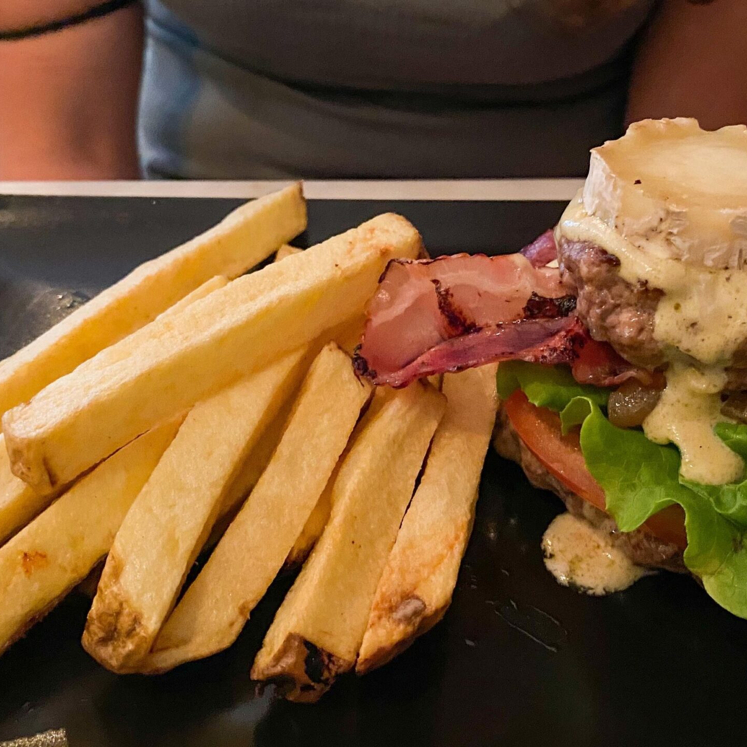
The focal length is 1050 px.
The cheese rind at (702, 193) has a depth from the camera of 0.219m.
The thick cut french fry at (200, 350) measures 0.017m across.
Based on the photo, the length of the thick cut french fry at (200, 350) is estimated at 0.098m.
